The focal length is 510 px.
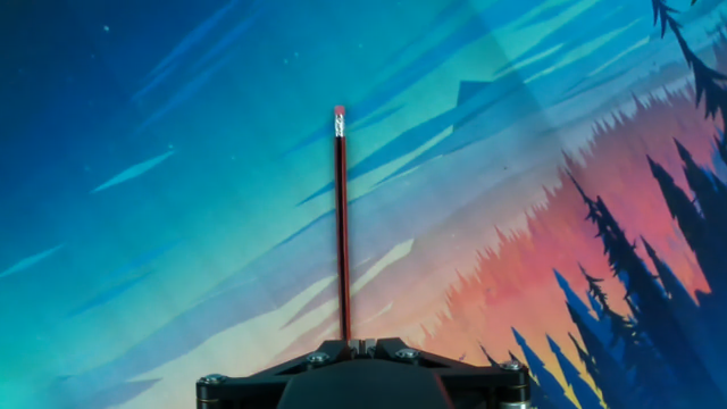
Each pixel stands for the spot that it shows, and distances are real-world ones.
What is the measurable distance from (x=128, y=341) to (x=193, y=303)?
5.2 cm

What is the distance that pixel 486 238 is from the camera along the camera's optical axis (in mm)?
347

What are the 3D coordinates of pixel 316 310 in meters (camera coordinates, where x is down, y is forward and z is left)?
(0.068, 0.353, 0.035)

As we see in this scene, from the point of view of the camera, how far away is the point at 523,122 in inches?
13.35

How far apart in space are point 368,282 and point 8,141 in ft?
0.863

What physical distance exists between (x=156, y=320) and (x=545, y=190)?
27.9 centimetres

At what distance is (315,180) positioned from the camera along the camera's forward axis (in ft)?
1.135

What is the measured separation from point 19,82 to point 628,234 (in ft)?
1.383

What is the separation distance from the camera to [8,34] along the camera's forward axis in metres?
0.344

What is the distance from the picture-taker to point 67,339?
0.357m

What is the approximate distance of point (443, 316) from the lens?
352 mm

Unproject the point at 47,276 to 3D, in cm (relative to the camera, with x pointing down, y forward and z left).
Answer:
(4.5, 35.4, 22.1)

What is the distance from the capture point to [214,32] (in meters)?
0.340

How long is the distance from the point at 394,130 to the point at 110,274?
21.7cm

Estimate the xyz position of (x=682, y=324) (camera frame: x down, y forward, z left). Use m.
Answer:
(0.076, 0.348, -0.213)

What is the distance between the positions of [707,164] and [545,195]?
0.107 m

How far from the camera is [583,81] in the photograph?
13.24 inches

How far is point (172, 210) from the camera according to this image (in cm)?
34.9
